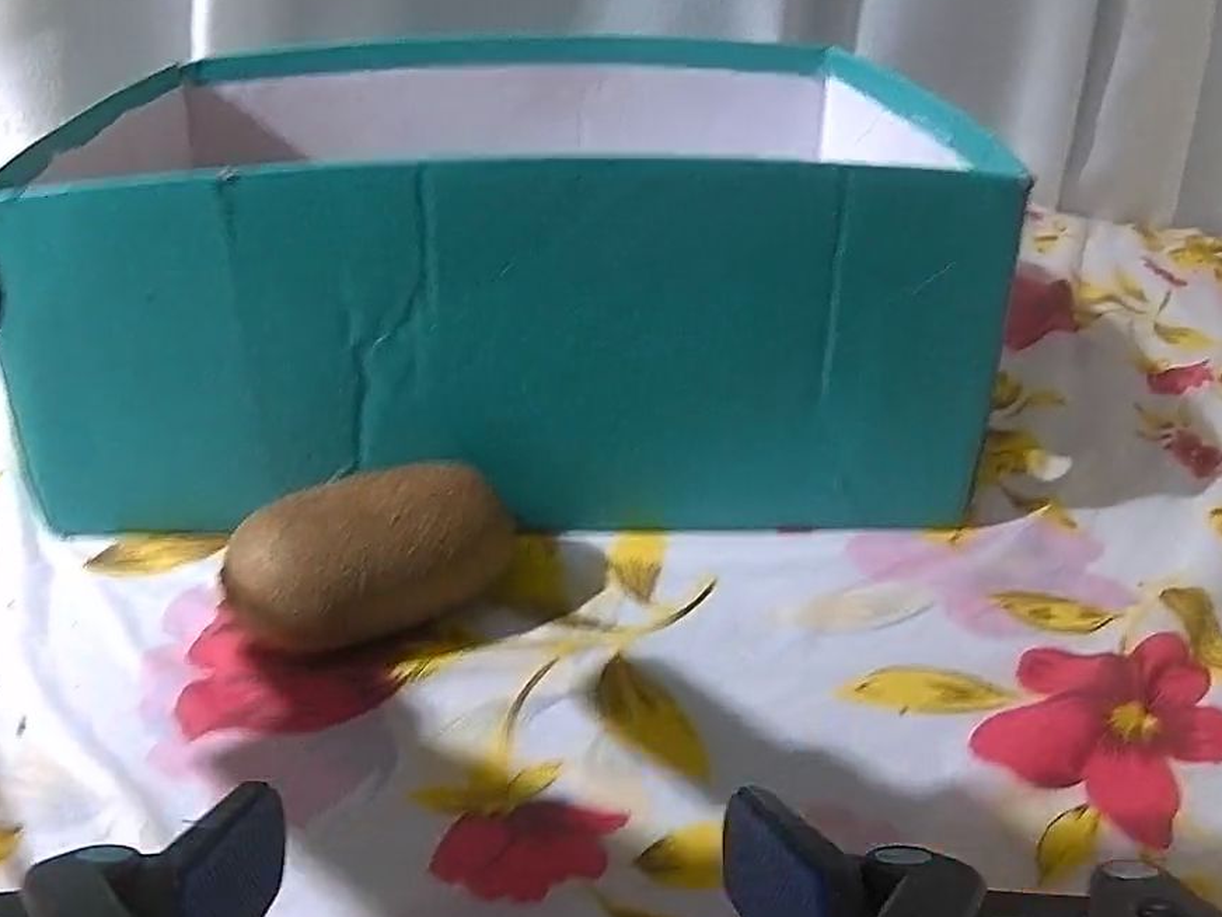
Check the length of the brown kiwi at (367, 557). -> approximately 7.3 centimeters
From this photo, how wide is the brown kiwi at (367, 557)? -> approximately 4.1 centimeters
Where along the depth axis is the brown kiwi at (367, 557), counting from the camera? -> approximately 24.0 centimeters
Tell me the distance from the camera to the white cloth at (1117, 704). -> approximately 22.7 centimeters
